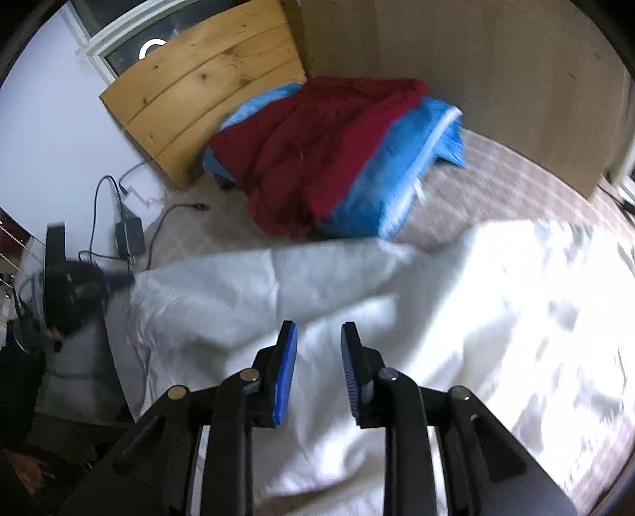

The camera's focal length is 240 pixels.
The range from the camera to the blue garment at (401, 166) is 20.7 cm.
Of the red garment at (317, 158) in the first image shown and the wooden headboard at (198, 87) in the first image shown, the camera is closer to the red garment.
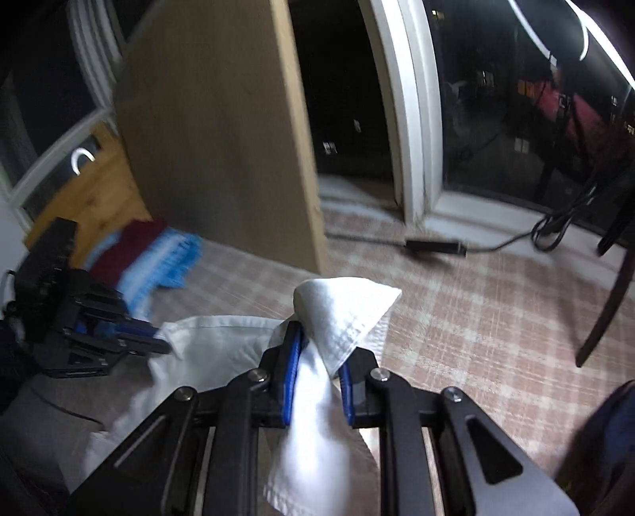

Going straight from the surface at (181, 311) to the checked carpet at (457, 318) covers 35.7 cm.
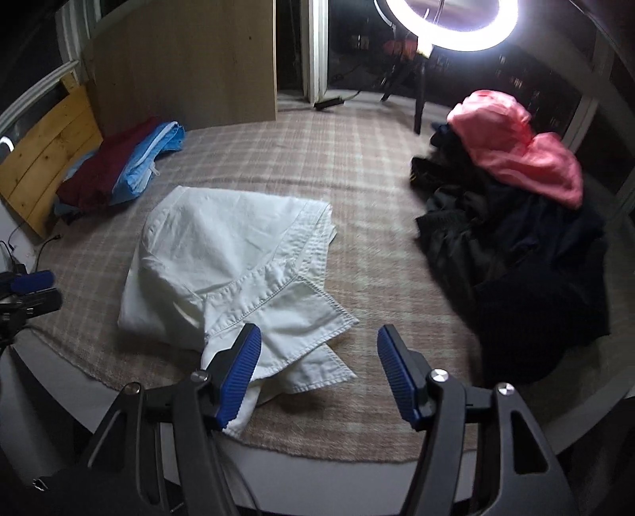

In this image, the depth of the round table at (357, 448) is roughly 17.3 cm.
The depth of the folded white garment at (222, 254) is 23.3 cm.
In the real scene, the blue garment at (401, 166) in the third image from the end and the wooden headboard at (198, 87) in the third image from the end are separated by 38.5 cm, point to point.
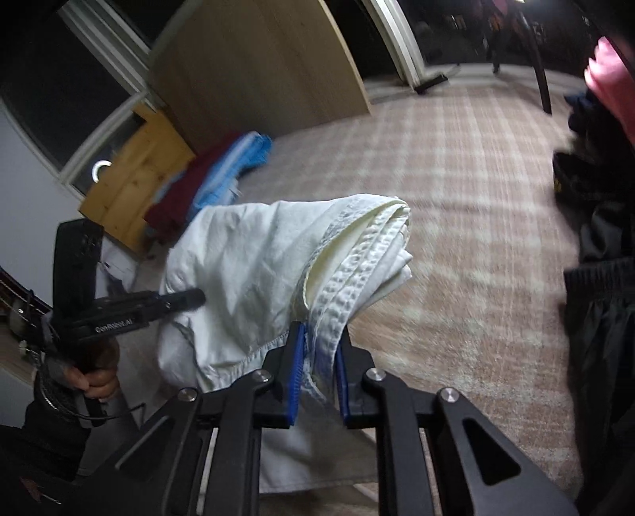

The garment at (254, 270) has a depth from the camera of 15.3 cm.
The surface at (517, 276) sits 13.7 cm from the camera.
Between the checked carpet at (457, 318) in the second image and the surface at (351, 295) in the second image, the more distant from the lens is the checked carpet at (457, 318) in the second image.
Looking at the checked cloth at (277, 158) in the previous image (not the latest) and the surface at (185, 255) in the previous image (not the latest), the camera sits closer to the surface at (185, 255) in the previous image (not the latest).
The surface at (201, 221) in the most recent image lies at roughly 19.6 cm from the camera.
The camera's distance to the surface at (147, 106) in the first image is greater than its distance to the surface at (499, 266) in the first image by 10.7 cm.
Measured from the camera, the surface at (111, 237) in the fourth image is 52.0 cm away.
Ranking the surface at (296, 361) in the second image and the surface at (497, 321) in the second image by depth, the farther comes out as the surface at (497, 321) in the second image.
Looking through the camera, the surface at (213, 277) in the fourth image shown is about 16.9 cm away.
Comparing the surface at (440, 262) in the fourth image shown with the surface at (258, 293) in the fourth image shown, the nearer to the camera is the surface at (258, 293) in the fourth image shown.
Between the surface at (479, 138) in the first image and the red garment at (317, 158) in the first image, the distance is 28.0 cm.
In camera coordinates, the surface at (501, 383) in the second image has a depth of 15.7 cm.
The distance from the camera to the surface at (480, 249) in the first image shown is 17.7 cm.
